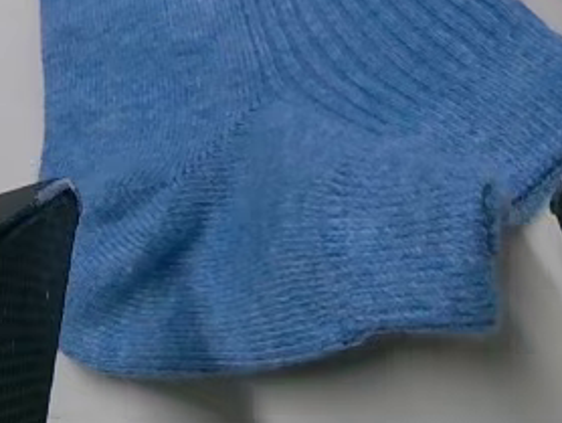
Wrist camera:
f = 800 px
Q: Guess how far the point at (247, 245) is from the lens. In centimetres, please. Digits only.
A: 12.6
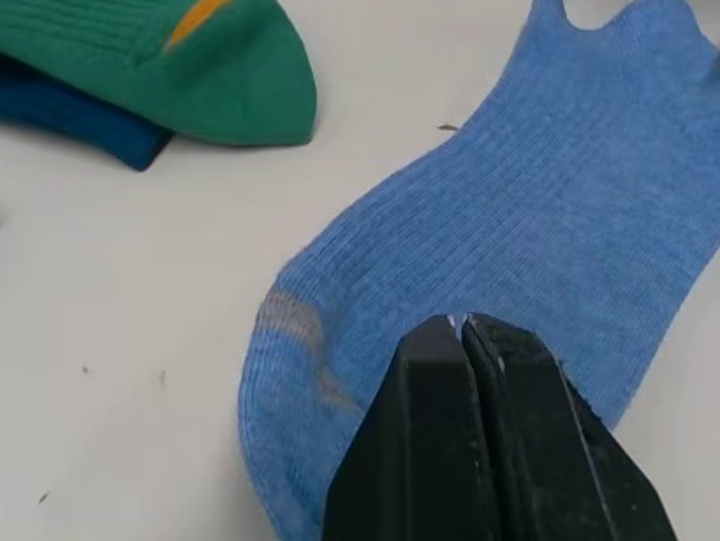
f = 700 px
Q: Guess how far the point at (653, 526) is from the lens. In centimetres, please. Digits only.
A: 6.0
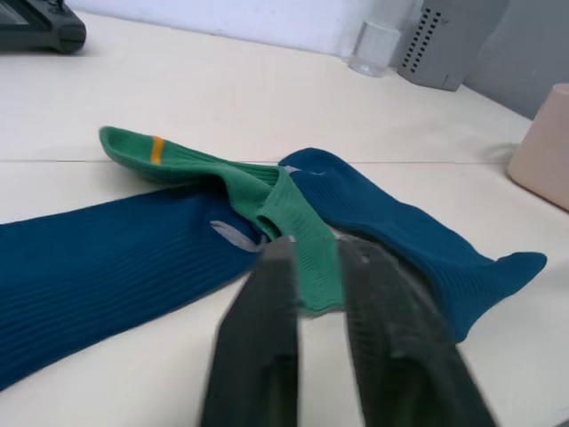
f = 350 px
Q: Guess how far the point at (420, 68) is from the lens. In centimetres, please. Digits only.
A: 66.3
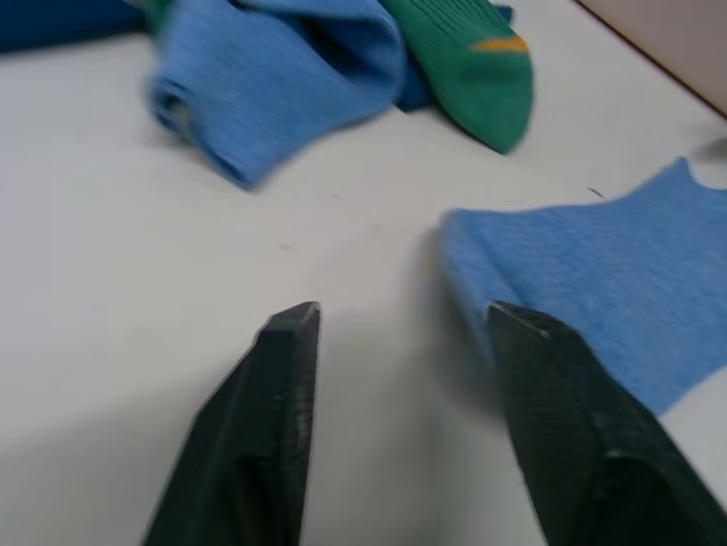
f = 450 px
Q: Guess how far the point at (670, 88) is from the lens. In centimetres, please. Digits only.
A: 30.9
